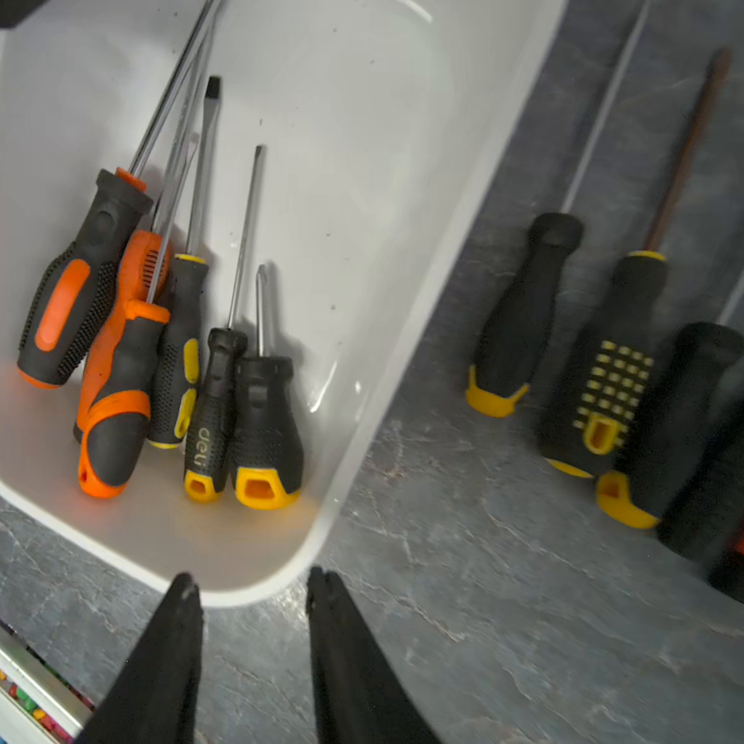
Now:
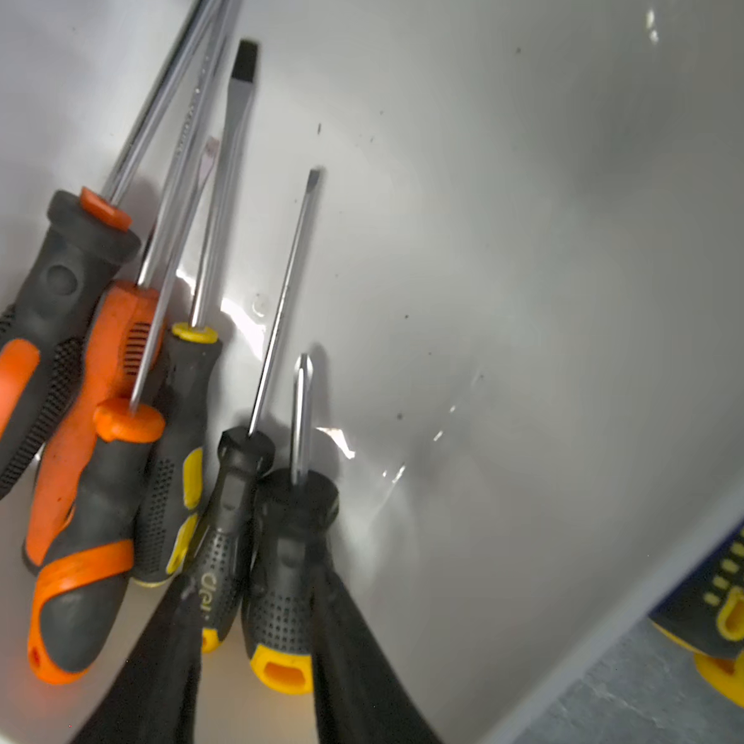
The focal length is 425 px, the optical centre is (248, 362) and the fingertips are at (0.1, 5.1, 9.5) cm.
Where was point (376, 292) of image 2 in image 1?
[306, 220]
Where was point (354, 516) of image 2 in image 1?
[309, 392]
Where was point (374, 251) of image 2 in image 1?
[302, 192]
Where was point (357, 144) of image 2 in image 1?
[285, 129]
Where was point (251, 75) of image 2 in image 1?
[217, 95]
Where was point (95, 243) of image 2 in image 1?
[126, 195]
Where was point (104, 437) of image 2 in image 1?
[130, 318]
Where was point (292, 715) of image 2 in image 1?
[266, 534]
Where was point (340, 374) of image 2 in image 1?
[288, 281]
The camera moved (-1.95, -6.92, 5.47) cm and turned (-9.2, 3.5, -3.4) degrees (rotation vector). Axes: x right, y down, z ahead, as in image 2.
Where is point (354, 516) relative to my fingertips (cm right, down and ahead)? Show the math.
Match in image 1: (309, 392)
Lens distortion: small
Corrected for the turn = (309, 392) rotated by (9.2, -3.5, 3.4) degrees = (283, 326)
Disparity in y = 326 - 516 = -190 px
Pixels from centre = 326 - 362 = -36 px
Depth = (focal length * move down - pixels from centre * move ahead) / disparity = (425 * (-6.92) - (-36) * 5.47) / (-190) = (-2941 - (-196.92)) / (-190) = -2744.08 / (-190) = 14.4 cm
Right of the camera ~ 3.6 cm
Down from the camera ~ 4.9 cm
From the fingertips = (right, down, depth) - fingertips = (3.6, 4.9, 14.4) - (0.1, 5.1, 9.5) = (3.5, -0.2, 4.9) cm
Between the fingers? no
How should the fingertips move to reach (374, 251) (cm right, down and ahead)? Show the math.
Match in image 1: (302, 192)
Lens distortion: small, but non-square pixels can throw off triangulation
Estimated depth ~ 12.8 cm
Right of the camera ~ 3.8 cm
Down from the camera ~ -3.1 cm
From the fingertips = (right, down, depth) - fingertips = (3.8, -3.1, 12.8) - (0.1, 5.1, 9.5) = (3.7, -8.2, 3.3) cm
Between the fingers? no
